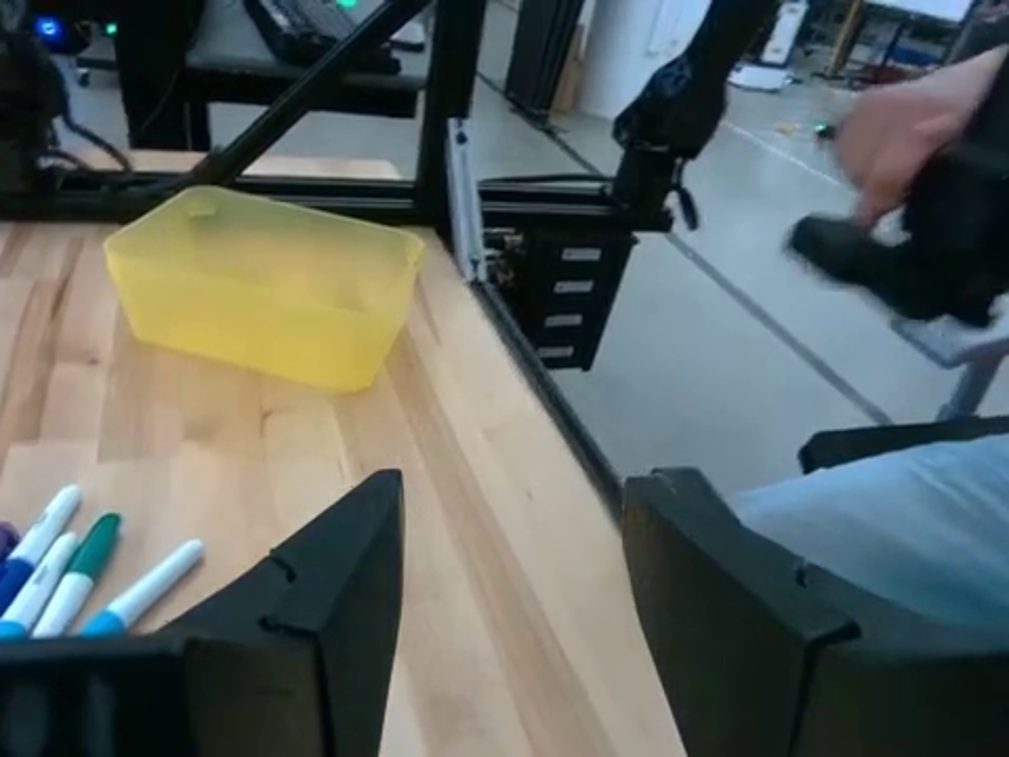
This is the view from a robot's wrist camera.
Q: Please work out how wide the yellow bin is. I need it in m. Digits only.
A: 0.194
Q: How far does the camera sit from the yellow bin, in m? Digits only.
A: 0.424
